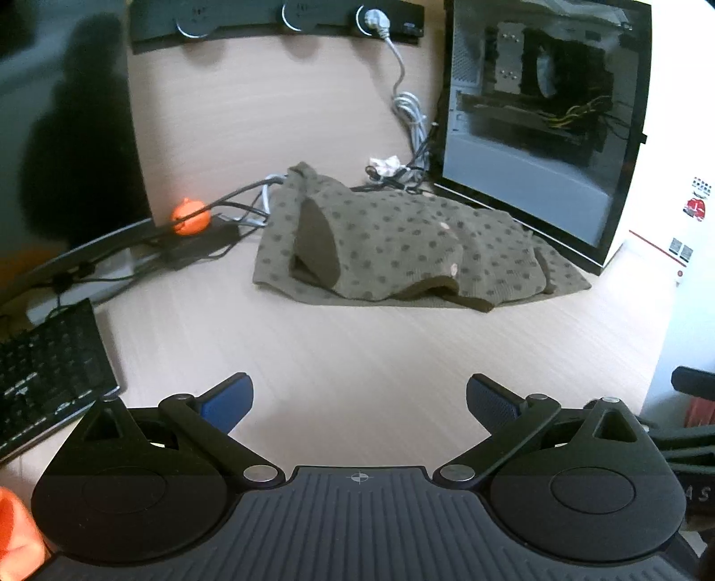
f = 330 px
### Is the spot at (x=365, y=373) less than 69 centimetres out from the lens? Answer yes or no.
Yes

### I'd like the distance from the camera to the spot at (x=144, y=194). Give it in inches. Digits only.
11.1

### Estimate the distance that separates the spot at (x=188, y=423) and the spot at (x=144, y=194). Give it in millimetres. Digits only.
302

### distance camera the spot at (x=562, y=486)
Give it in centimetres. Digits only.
4.8

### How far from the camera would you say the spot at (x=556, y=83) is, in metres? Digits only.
0.363

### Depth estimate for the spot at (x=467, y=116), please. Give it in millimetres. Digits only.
524

